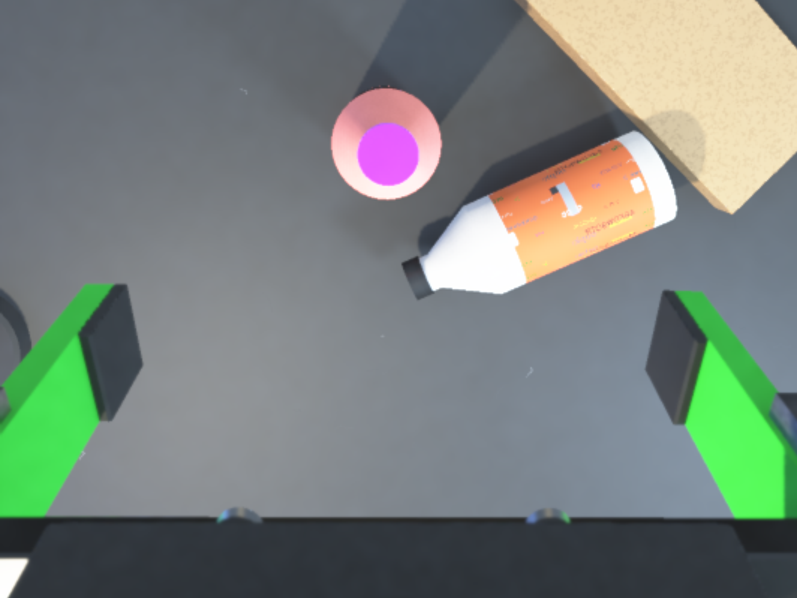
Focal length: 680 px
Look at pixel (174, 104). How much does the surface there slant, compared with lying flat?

0 deg

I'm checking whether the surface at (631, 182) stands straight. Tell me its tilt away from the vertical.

71 deg

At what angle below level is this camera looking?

72 deg

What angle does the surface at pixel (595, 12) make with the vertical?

90 deg

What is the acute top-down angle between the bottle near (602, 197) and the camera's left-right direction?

24 deg

